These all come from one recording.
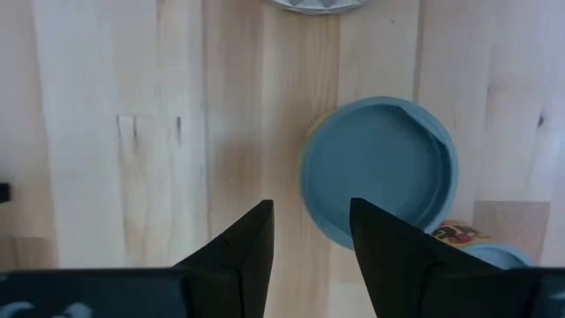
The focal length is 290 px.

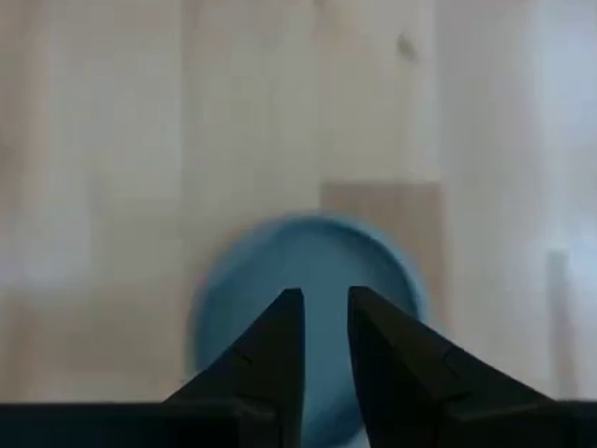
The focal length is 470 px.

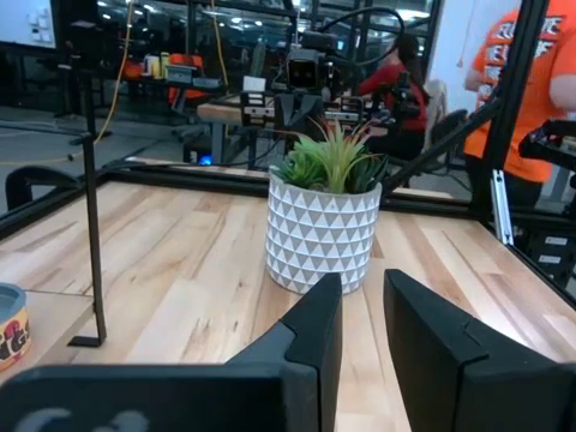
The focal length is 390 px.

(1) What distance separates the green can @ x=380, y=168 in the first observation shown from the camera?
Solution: roughly 122 mm
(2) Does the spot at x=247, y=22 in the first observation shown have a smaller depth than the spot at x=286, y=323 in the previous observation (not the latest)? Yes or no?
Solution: no
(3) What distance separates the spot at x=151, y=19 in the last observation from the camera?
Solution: roughly 3506 mm
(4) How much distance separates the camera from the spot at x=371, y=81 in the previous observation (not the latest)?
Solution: roughly 173 mm
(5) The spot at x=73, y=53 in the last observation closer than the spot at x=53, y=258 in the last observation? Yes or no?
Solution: no
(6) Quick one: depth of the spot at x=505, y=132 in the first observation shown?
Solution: roughly 168 mm
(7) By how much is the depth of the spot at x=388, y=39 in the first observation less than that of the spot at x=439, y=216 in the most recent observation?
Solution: 594 mm
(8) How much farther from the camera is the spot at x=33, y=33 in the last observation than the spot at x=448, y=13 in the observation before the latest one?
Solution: 3310 mm
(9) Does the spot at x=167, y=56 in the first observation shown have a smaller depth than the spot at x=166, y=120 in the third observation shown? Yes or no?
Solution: yes
